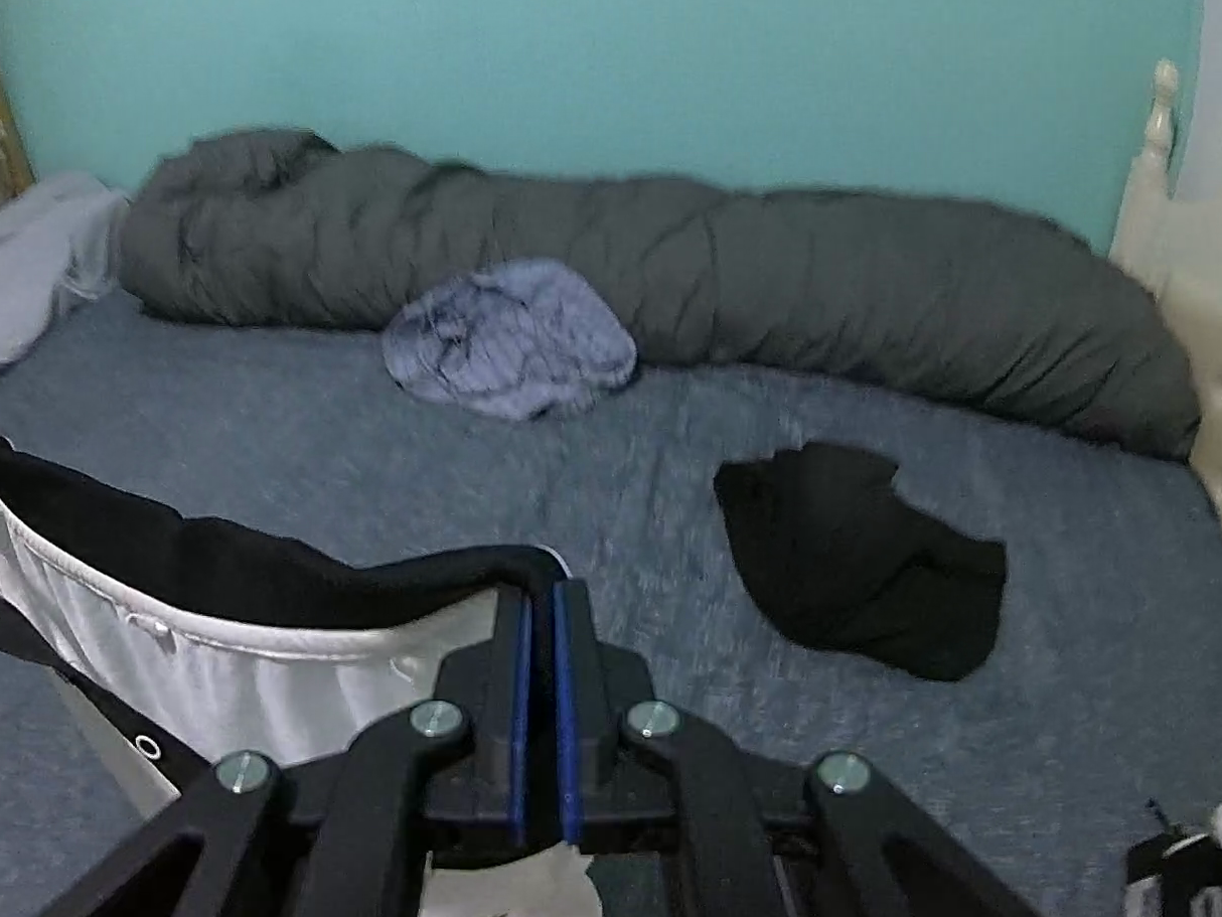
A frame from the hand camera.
The shorts located at (219, 666), compared to the crumpled blue striped garment located at (511, 344), appears on the left side in the image.
Horizontal move in the image needed to bring the crumpled blue striped garment located at (511, 344) to the black garment located at (864, 566): right.
Vertical direction of the shorts located at (219, 666) from the crumpled blue striped garment located at (511, 344) in the frame: down
The depth of the shorts located at (219, 666) relative to the crumpled blue striped garment located at (511, 344), from the camera's perspective: closer.
Vertical direction of the black garment located at (864, 566) from the crumpled blue striped garment located at (511, 344) in the frame: down
